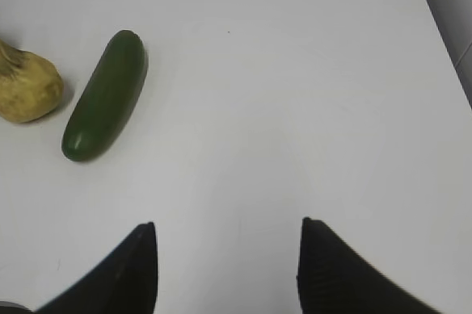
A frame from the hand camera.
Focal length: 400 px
[request] Quick one: tapping the cucumber to move it farther from the pear. right or left side, as seen in the image?
[reply] Left.
[request] To back away from the cucumber, should the gripper move toward the left or right side of the image?
[reply] Right.
